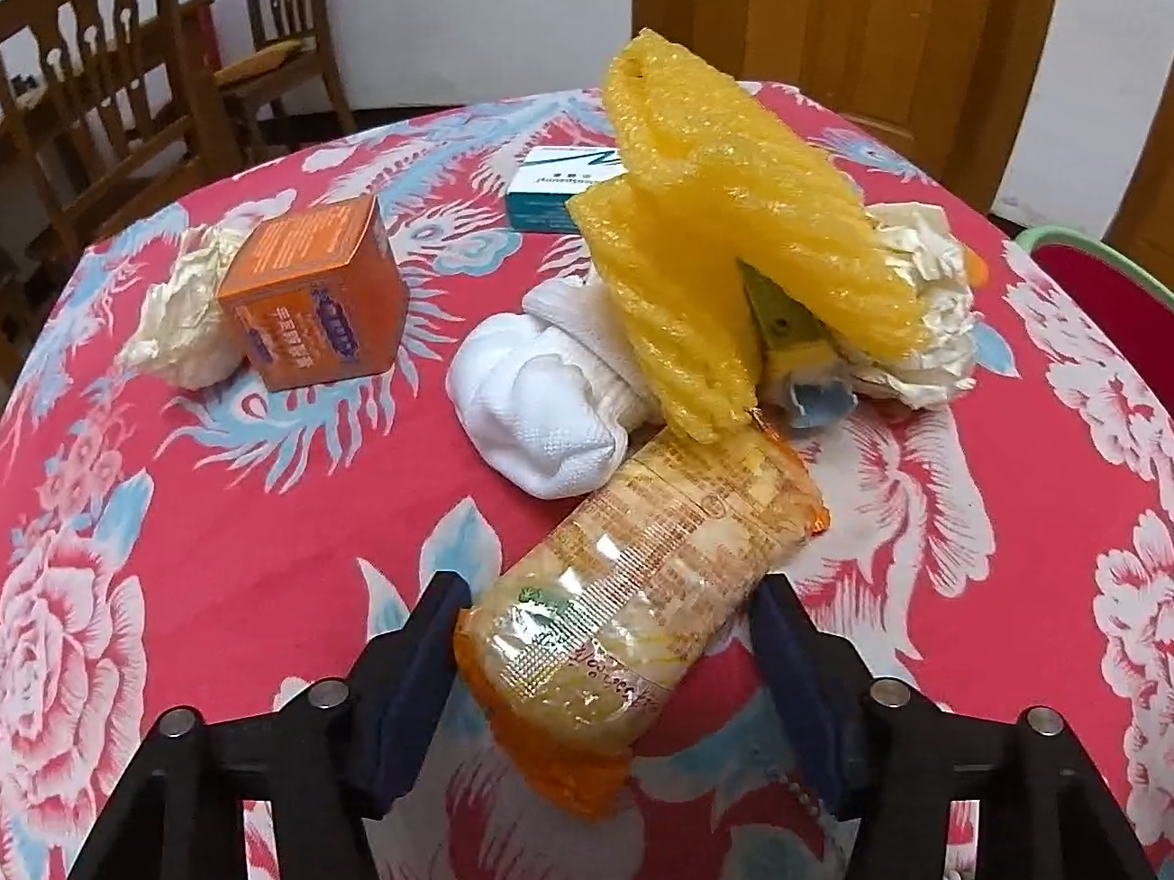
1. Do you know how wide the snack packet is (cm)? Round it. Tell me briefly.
Looks like 4 cm.
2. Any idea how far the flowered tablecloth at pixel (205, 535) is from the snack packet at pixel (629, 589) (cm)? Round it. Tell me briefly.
Close to 13 cm.
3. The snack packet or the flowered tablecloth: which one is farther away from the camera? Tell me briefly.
The flowered tablecloth, I'd say.
